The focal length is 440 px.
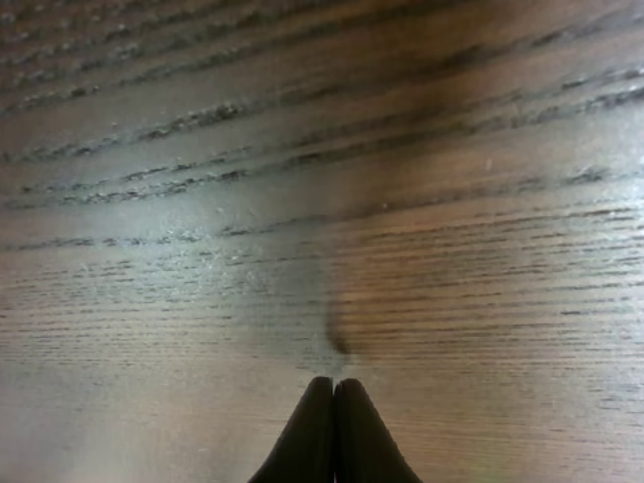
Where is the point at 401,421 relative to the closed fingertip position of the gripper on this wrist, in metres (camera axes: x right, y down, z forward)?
(0.018, 0.012, 0.016)

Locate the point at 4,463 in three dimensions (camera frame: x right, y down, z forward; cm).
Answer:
(-17.9, 12.5, 24.9)

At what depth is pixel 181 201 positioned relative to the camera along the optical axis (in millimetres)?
74

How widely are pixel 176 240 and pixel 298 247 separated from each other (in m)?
0.024

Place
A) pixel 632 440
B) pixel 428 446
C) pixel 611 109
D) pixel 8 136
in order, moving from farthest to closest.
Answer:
pixel 428 446
pixel 632 440
pixel 8 136
pixel 611 109

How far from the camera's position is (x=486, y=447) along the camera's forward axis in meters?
0.111

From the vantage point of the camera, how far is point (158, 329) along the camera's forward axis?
10.5cm

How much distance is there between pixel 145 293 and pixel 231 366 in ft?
0.097

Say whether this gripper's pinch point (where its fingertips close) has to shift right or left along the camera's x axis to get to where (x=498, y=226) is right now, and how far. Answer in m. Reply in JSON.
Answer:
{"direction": "right", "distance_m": 0.023}

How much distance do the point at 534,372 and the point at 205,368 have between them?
0.257ft

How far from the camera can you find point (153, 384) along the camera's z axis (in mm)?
128

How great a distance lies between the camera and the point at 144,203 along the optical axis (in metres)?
0.076

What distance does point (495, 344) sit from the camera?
0.081 m

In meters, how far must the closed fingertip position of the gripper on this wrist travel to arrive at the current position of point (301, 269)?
0.034

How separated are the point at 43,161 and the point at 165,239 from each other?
2.4cm

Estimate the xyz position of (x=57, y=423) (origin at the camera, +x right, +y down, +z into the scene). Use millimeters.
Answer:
(-105, 72, 175)

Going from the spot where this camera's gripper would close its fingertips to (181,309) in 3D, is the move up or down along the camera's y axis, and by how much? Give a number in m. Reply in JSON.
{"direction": "up", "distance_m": 0.020}

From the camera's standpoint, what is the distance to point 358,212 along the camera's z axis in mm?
67

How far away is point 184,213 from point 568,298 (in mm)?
66

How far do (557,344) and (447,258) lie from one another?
0.095ft

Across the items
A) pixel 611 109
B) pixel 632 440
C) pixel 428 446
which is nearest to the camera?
pixel 611 109

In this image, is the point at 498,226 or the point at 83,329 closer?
the point at 498,226

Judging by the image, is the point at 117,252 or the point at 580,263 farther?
the point at 117,252

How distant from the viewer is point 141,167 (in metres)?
0.071

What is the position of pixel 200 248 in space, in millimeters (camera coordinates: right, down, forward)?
(-22, 1, 81)

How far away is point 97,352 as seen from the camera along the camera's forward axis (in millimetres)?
122

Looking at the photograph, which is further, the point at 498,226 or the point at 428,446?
the point at 428,446
